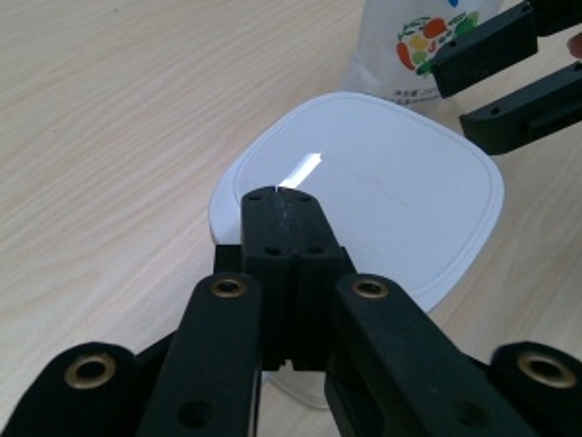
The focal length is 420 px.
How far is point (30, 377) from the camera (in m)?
0.206
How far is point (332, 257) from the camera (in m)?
0.084
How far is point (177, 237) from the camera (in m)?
0.256
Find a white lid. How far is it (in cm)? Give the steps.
Pixel: (404, 183)
Edge pixels: (244, 153), (490, 232)
Size in pixels = sqrt((490 - 244)^2 + (232 - 153)^2) = 258 px
True size: about 7.5 cm
Depth = focal length * true size / size in pixels = 420 * 7.5 / 258 = 12.2 cm
